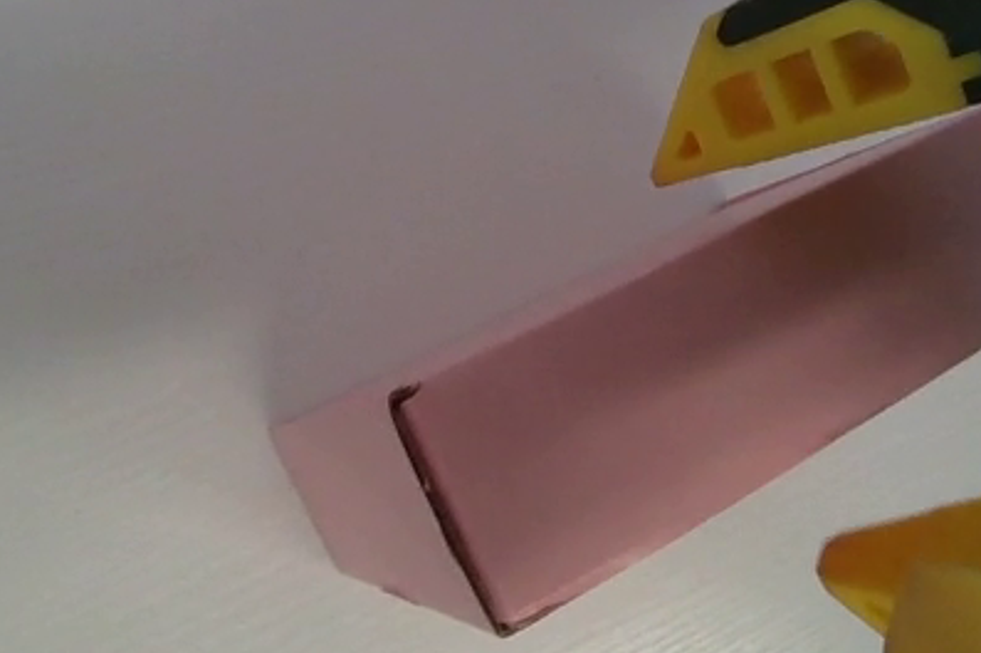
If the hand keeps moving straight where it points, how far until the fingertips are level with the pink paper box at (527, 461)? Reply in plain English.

The pink paper box: 55 millimetres.

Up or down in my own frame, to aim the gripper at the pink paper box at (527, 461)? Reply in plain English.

Move the gripper down.

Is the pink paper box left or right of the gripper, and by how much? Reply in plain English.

Just about 17 millimetres right.

